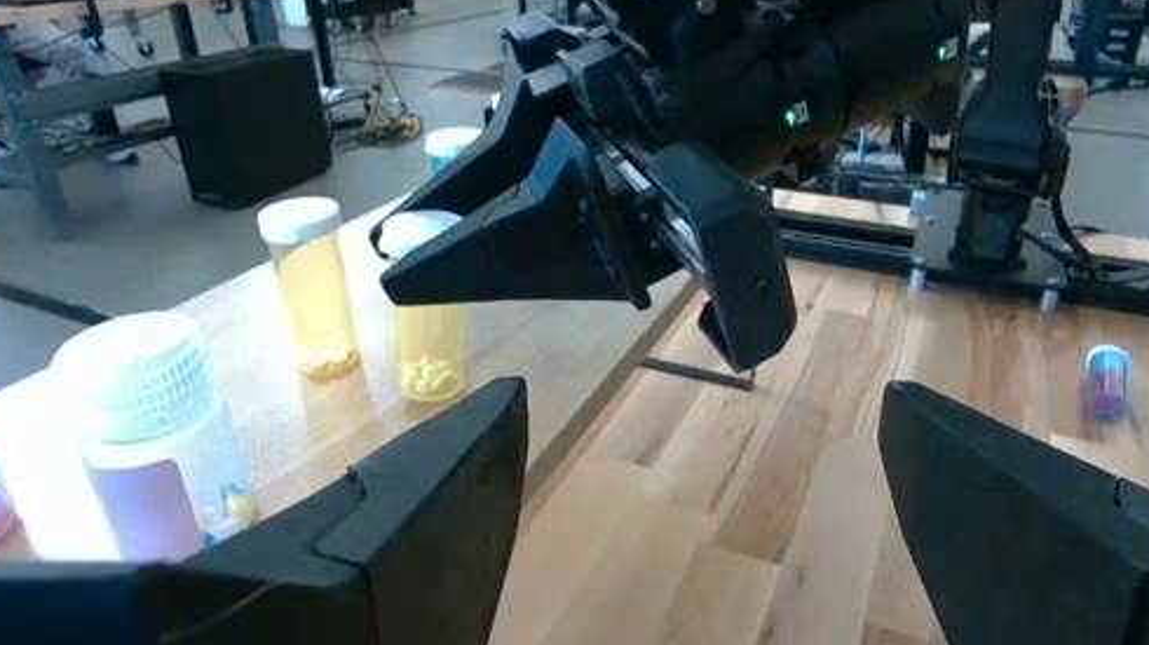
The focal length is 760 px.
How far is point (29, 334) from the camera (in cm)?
221.7
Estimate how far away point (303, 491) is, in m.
0.224
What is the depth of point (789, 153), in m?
0.240
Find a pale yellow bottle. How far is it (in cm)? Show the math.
Position in the image: (298, 221)
Edge pixels: (295, 200), (330, 375)
Size in pixels = sqrt((330 - 295)^2 + (375 - 200)^2) = 178 px
Real size: about 6.5 cm
Distance = focal length * real size / size in pixels = 760 * 6.5 / 178 = 27.8 cm
